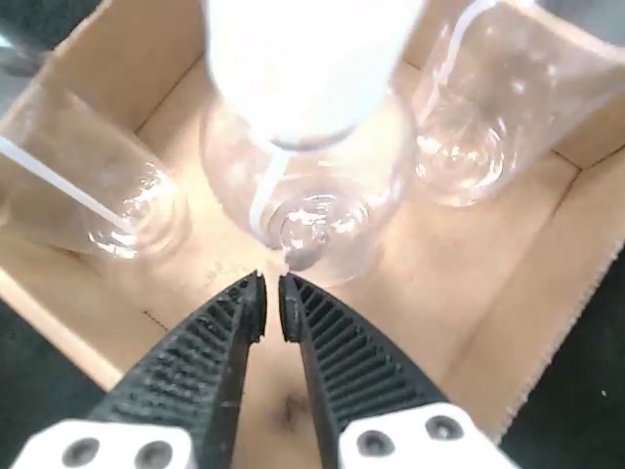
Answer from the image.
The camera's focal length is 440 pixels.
Work out how far the surface at x=196, y=335 is from the camera's viewpoint. Give it in centimetres. Digits only.
10.3
Please tell me the depth of the surface at x=426, y=153 as seen from the camera. Give it in centimetres. Digits only.
16.5
what is distance of the surface at x=413, y=257 to the camera
Give it in centimetres. Digits only.
16.2
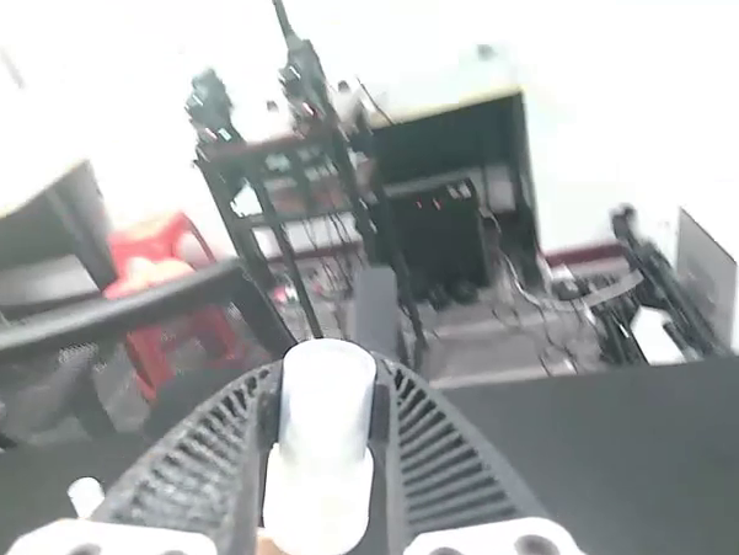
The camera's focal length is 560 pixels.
Work out how far the surface at x=121, y=272 is from the camera's viewpoint. Give it in centimetres. Digits only.
180.1
Please tell me the depth of the surface at x=335, y=105 as seen from the camera. Give it in centimetres. Digits only.
121.8
what is distance of the surface at x=735, y=86 to the camera
Give it in centimetres. Digits only.
133.2
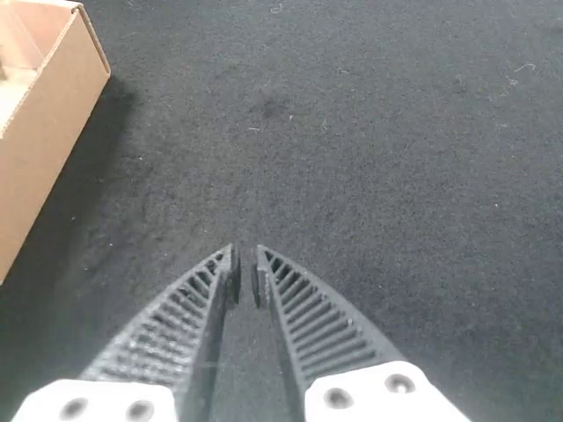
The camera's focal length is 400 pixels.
Work out how far the surface at x=378, y=154 is from the camera's viewpoint. Give it in centimetres. Digits only.
23.3
Please tell me the depth of the surface at x=232, y=40 as seen from the camera. Give it in centimetres. Digits only.
28.4
what is distance of the surface at x=249, y=112 to the camera
Give it in centimetres. Digits only.
25.0
